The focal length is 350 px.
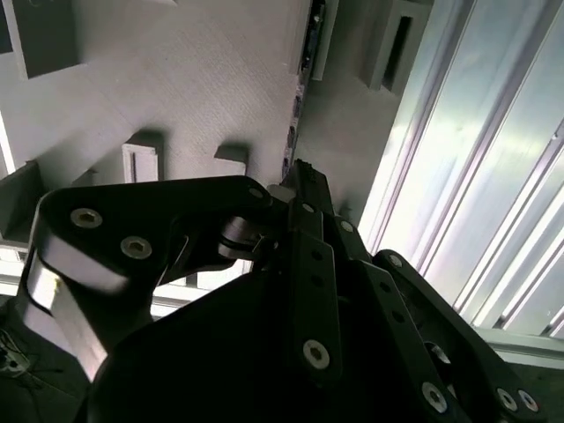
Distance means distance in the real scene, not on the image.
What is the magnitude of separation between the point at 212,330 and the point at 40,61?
0.141m

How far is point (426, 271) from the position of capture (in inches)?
9.44

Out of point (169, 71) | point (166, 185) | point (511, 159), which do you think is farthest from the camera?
point (511, 159)

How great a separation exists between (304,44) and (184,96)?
0.069 m

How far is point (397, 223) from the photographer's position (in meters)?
0.220

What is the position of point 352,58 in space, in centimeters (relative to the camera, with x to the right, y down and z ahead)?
(3.4, -7.2, 16.6)

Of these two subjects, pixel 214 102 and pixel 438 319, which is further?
pixel 214 102

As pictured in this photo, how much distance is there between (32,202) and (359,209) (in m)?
0.192

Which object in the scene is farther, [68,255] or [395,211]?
[395,211]

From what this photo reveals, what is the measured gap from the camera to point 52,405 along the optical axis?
6.098 ft

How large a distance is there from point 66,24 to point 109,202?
0.398 ft

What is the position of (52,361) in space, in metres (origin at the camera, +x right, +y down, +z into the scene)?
(-1.109, 0.743, 1.675)

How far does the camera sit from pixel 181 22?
0.524ft

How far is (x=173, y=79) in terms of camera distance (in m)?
0.173

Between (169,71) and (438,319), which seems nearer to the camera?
(438,319)

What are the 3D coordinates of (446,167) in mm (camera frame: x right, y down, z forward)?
(95, -24, 200)

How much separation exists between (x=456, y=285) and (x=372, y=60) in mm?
175

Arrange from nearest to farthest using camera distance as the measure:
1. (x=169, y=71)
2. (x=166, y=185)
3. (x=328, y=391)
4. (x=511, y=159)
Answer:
(x=328, y=391)
(x=166, y=185)
(x=169, y=71)
(x=511, y=159)

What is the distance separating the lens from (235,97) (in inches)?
6.96

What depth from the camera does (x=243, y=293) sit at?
0.082 metres

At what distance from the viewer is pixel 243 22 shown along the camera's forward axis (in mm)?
159

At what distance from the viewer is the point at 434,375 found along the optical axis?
7.3cm

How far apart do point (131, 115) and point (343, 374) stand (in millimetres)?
166
